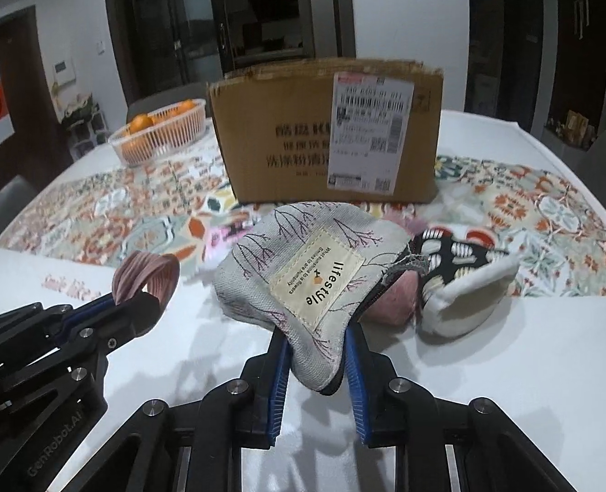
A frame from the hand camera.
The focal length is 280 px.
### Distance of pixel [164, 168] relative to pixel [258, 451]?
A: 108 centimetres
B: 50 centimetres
B

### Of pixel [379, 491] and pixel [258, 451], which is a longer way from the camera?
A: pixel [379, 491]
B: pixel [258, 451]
B

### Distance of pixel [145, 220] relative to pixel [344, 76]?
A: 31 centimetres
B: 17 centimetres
A

